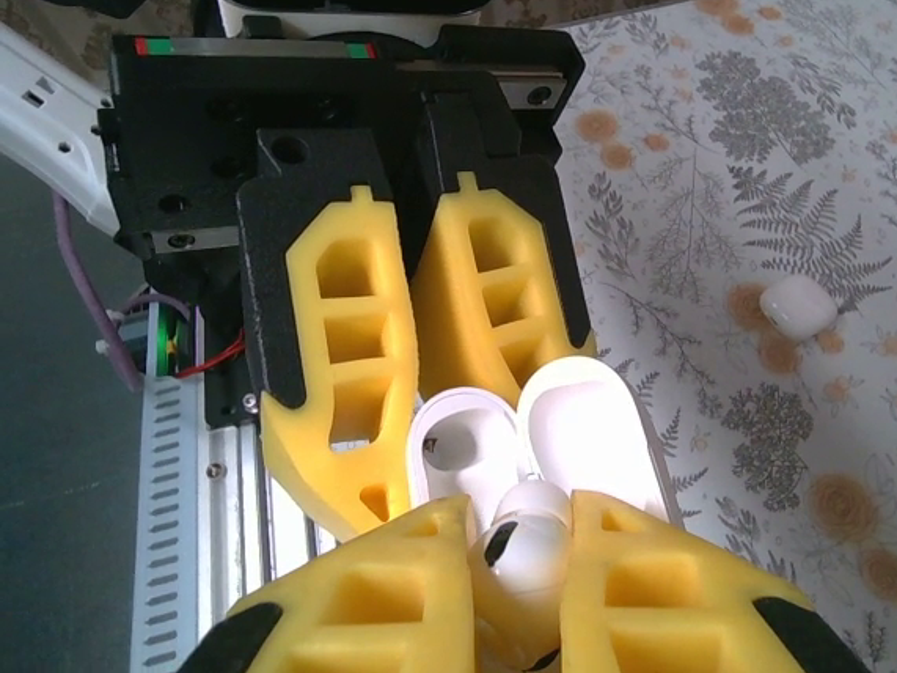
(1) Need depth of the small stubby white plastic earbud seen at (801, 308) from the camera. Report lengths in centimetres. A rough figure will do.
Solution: 43 centimetres
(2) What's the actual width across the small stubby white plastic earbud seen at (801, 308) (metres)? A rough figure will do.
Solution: 0.04 metres
